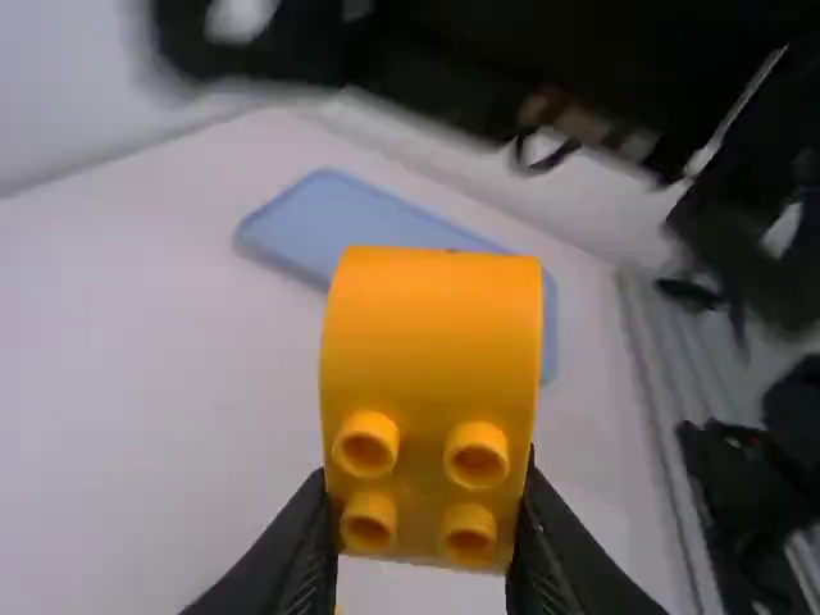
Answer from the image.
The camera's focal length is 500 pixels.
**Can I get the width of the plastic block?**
To grasp the plastic block, the gripper must open about 3.2 cm.

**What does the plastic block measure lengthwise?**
At its longest, the plastic block measures roughly 5.4 cm.

